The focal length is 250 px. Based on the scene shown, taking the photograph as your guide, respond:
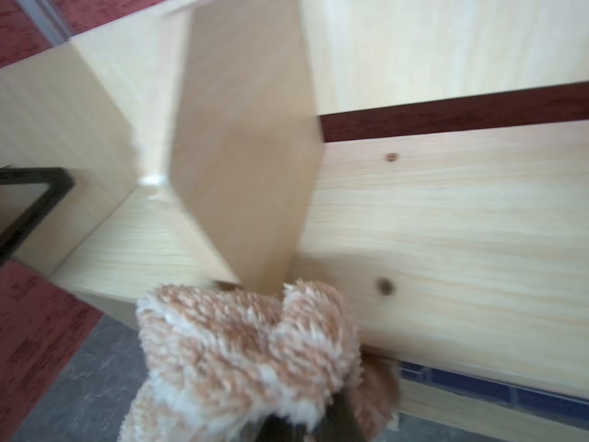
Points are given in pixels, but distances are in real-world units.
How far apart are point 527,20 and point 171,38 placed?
167 millimetres

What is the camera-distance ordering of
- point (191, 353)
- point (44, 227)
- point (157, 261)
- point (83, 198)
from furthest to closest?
point (83, 198) > point (44, 227) > point (157, 261) > point (191, 353)

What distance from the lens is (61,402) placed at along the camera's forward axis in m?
0.422

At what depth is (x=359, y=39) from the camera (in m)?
0.145

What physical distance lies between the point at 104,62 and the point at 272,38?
0.182 m

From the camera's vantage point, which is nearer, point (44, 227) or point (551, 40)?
point (551, 40)

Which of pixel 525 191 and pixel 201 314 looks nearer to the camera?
pixel 201 314

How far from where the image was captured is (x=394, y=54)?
14.4 cm

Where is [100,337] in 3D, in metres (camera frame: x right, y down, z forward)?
(-0.359, 0.201, 0.484)

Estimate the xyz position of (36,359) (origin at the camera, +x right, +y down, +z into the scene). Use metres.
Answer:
(-0.470, 0.236, 0.484)

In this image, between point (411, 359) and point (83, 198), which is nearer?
point (411, 359)

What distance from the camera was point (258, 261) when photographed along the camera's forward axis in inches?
4.18

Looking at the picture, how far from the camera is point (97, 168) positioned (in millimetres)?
231

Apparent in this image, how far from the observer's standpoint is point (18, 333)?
460 mm

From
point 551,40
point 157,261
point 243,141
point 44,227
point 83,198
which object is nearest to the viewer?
point 243,141

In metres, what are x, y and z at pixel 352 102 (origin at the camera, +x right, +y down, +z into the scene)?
(0.041, -0.078, 0.172)

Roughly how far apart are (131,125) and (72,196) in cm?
8.3

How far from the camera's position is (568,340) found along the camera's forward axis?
85 millimetres

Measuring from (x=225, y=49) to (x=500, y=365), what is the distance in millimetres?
142

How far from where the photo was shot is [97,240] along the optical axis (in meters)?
0.218

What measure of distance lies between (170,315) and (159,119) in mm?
52

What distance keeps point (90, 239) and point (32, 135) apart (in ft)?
0.270

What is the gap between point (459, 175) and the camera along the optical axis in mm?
147
